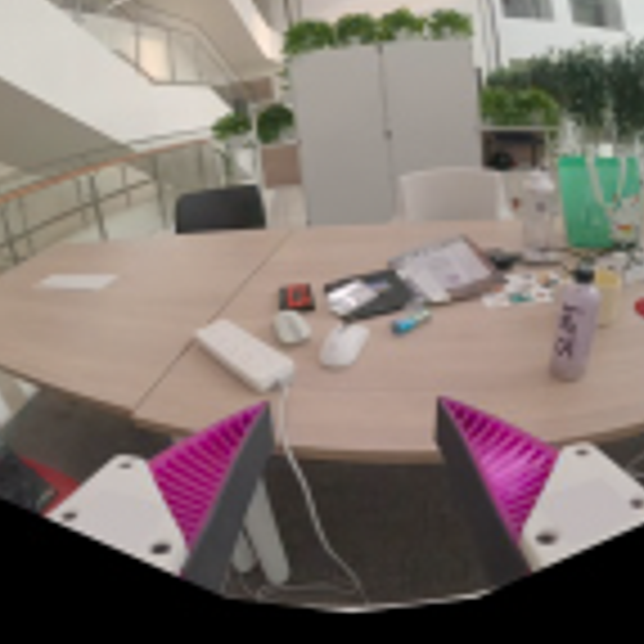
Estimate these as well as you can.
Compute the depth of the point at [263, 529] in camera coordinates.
0.987 m

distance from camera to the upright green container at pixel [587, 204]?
0.860 m

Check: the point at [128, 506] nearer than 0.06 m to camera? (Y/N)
N

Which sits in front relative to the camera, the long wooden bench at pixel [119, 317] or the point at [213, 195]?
the long wooden bench at pixel [119, 317]

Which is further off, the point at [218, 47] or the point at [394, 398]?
the point at [218, 47]

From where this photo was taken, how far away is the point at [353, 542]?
1.286 m

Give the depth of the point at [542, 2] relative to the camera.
4.150 m

